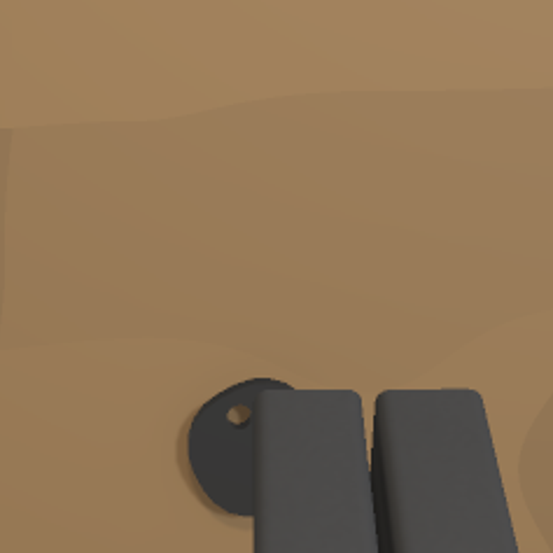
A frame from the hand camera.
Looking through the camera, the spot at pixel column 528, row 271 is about 19.2 centimetres away.
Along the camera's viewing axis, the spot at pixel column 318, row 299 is 18.9 centimetres out.
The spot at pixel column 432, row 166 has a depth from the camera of 18.6 centimetres.
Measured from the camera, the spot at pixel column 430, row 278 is 19.0 centimetres away.
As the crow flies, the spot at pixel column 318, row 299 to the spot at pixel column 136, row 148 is 3.8 centimetres.
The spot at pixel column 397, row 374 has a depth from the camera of 19.3 centimetres.
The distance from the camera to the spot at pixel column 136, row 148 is 17.9 centimetres.
